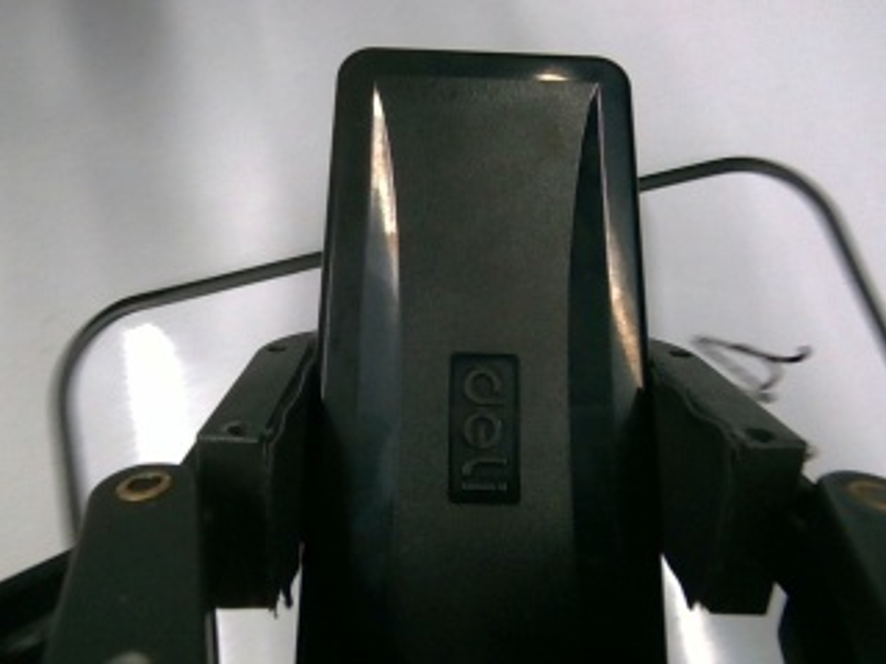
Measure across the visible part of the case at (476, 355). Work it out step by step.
Physical span ≈ 4.3 cm
Edge pixels: (322, 355), (643, 355)
Apparent span = 643 - 322 = 321 px
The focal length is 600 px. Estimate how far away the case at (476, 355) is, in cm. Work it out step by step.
Distance from the camera = focal length × physical span / apparent span = 600 × 4.3 / 321 = 8.0 cm
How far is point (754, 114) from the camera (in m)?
0.140
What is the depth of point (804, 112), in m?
0.141
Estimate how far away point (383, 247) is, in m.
0.083
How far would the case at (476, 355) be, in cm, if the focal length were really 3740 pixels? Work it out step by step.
Distance from the camera = focal length × physical span / apparent span = 3740 × 4.3 / 321 = 50.1 cm
